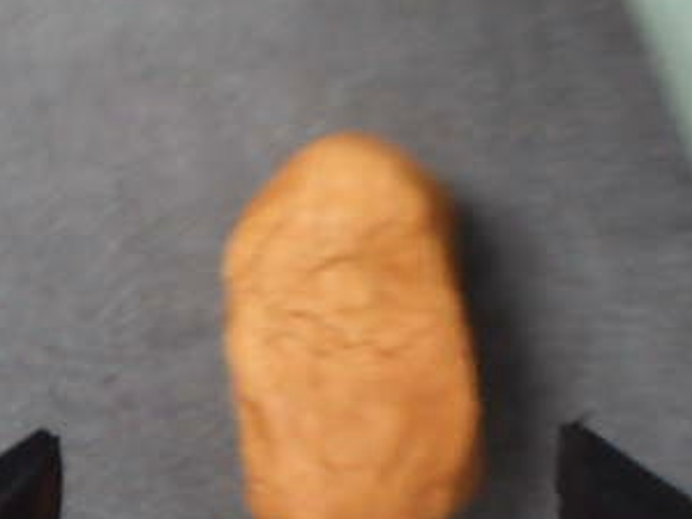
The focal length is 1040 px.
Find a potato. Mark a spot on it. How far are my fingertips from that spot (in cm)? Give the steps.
Where the fingertips would meet: pixel (314, 463), depth ≈ 12.3 cm
Potato: pixel (351, 358), depth ≈ 20.4 cm
Forward = object depth - fingertip depth = 20.4 - 12.3 = 8.1 cm
Right of the fingertips ≈ 0.8 cm
Down from the fingertips ≈ -0.1 cm
Distance = sqrt(forward^2 + right^2 + down^2) = sqrt(8.1^2 + 0.8^2 + (-0.1)^2) = 8.1 cm
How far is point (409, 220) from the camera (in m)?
0.215
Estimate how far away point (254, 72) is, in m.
0.266
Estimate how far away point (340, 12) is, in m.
0.270
